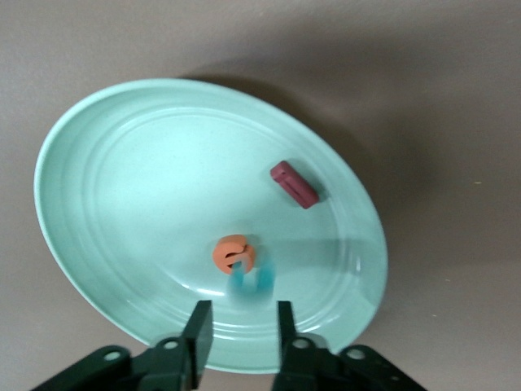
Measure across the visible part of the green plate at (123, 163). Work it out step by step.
True size ≈ 18.6 cm
Edge pixels: (37, 159), (383, 291)
Size in pixels = √((383 - 37)² + (291 - 159)²) = 370 px
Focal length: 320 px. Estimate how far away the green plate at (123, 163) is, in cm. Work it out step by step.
Depth = focal length × true size / size in pixels = 320 × 18.6 / 370 = 16.1 cm
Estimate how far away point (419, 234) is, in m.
0.167
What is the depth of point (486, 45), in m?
0.121
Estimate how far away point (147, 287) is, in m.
0.215
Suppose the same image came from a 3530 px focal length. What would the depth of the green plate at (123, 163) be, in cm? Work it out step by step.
Depth = focal length × true size / size in pixels = 3530 × 18.6 / 370 = 177.5 cm
